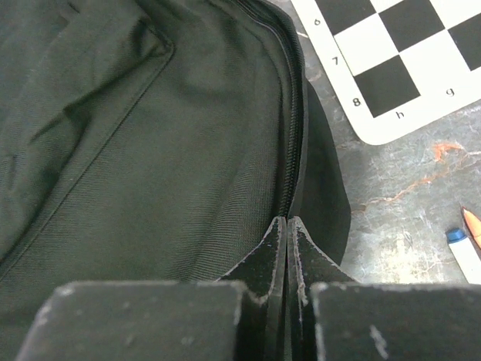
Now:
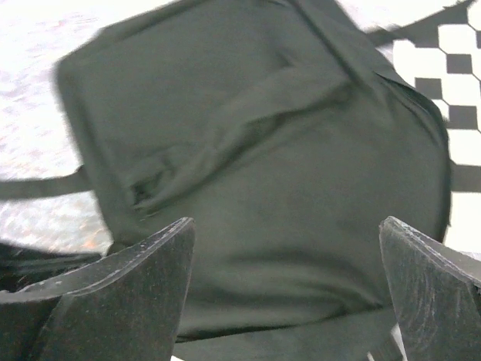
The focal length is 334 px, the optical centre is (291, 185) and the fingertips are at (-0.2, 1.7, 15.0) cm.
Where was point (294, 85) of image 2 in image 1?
[76, 54]
